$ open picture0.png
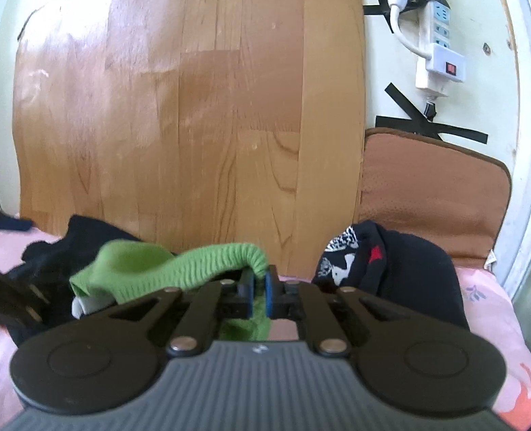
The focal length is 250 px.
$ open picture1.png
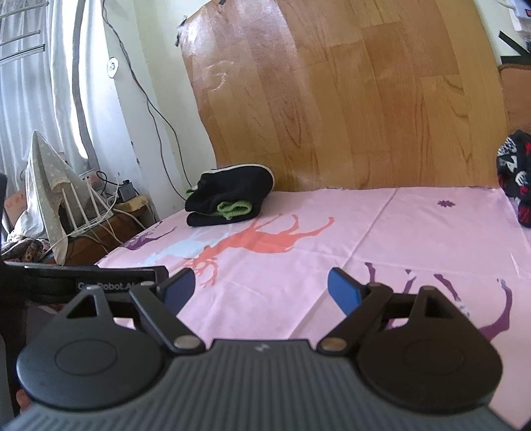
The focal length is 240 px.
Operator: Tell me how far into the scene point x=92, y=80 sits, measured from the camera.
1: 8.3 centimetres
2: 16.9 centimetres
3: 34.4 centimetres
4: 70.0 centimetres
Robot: 4: 70.0 centimetres
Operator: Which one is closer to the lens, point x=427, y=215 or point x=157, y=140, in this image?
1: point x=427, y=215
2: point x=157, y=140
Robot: 1: point x=427, y=215
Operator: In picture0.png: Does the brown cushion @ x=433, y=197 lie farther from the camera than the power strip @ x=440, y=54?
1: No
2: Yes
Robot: 2: Yes
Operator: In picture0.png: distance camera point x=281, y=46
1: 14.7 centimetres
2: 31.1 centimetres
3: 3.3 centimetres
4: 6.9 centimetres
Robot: 2: 31.1 centimetres
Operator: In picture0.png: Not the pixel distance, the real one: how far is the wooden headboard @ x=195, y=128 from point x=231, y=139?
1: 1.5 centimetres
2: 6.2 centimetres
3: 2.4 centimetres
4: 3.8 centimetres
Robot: 2: 6.2 centimetres
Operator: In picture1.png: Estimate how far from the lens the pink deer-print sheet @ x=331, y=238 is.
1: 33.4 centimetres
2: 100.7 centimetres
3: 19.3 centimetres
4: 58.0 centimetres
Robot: 1: 33.4 centimetres
